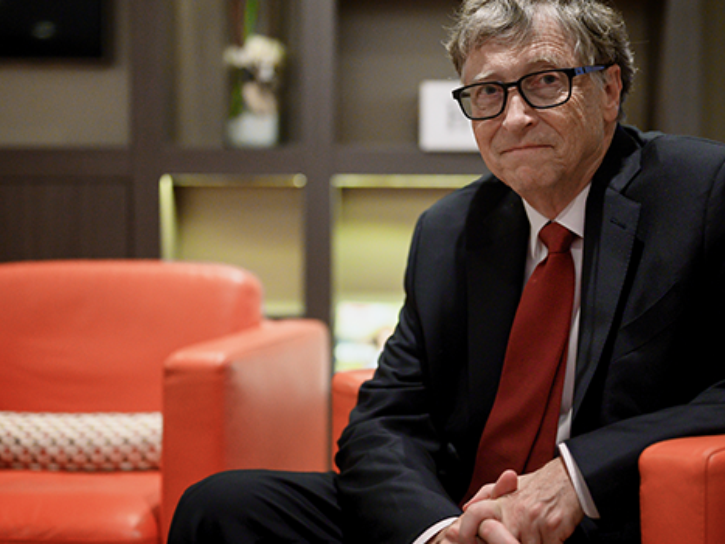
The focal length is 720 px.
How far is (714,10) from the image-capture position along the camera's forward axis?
2590mm

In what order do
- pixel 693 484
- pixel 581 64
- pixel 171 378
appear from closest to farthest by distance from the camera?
pixel 693 484
pixel 581 64
pixel 171 378

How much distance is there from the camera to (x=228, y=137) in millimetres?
2562

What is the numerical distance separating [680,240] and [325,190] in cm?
150

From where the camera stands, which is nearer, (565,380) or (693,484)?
(693,484)

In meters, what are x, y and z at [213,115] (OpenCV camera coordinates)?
(-0.55, -0.58, 2.71)

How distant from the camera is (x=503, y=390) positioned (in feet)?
3.64

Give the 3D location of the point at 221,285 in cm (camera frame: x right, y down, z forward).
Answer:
(-37, 4, 194)

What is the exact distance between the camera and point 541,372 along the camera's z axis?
1.07 metres

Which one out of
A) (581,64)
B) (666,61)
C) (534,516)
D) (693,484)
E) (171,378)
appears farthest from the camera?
(666,61)

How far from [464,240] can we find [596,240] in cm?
23

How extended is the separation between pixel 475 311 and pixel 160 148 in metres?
1.58

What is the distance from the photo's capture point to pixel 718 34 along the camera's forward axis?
2.59m

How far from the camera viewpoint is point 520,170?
109cm

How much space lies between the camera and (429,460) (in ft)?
3.70

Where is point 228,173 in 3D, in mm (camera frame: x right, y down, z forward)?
(-440, -326, 2411)

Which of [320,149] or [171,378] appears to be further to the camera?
[320,149]

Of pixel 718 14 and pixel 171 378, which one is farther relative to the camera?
pixel 718 14

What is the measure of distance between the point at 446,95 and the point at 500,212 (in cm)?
129

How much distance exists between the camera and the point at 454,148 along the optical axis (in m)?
2.36

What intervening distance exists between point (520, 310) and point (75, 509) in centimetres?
92

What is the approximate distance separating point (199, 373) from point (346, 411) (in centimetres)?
30

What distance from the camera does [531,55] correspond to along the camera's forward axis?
41.7 inches
